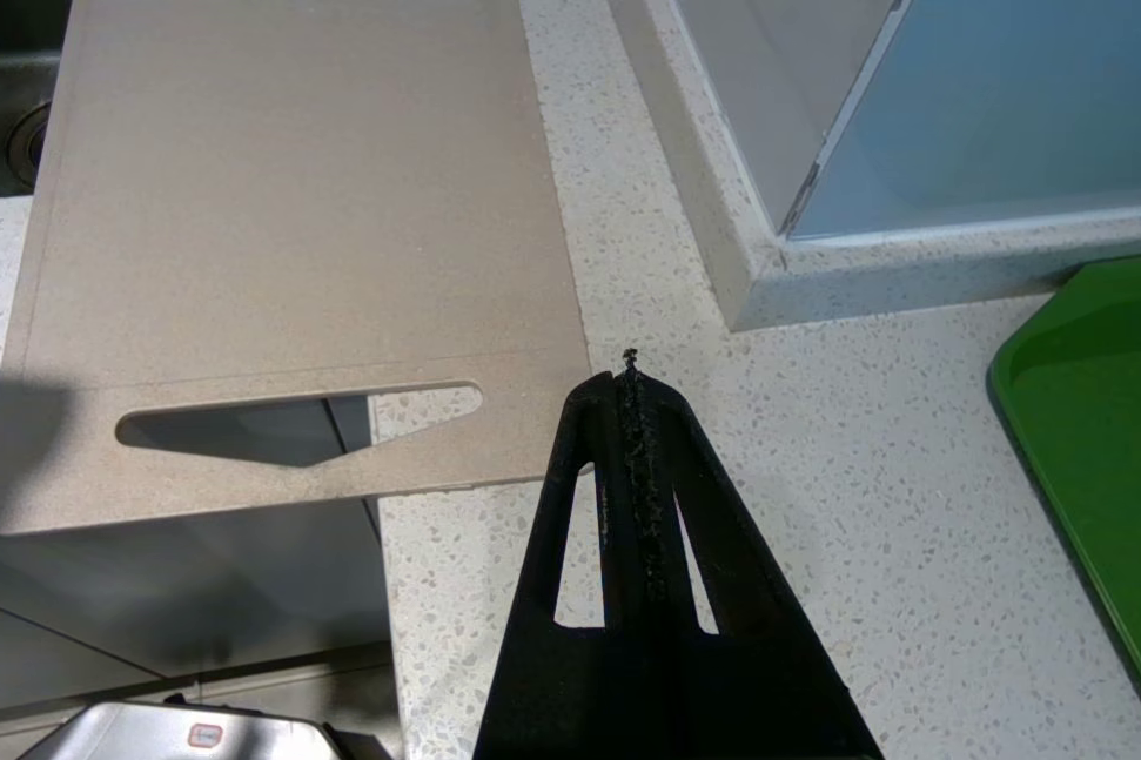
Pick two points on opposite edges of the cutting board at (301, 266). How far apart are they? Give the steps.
Actual size ≈ 25.3 cm
Edges: (22, 266), (569, 266)
Size in pixels = 569 - 22 = 547 px
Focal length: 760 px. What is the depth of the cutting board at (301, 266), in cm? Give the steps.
Distance from the camera = focal length × actual size / size in pixels = 760 × 25.3 / 547 = 35.2 cm
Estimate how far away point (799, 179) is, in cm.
30.5
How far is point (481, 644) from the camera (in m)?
0.288
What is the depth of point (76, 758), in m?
0.811
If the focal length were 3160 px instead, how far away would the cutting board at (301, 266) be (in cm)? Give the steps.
Distance from the camera = focal length × actual size / size in pixels = 3160 × 25.3 / 547 = 146.2 cm
